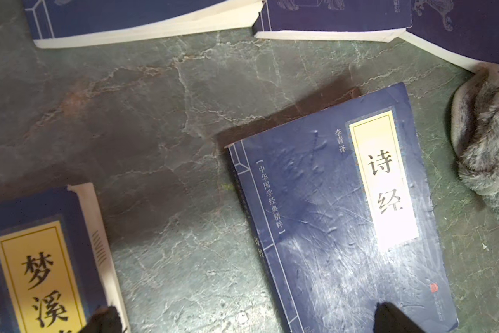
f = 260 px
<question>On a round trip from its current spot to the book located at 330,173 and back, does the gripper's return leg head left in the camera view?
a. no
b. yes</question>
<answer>b</answer>
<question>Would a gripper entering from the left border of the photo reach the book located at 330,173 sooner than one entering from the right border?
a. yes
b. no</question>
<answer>b</answer>
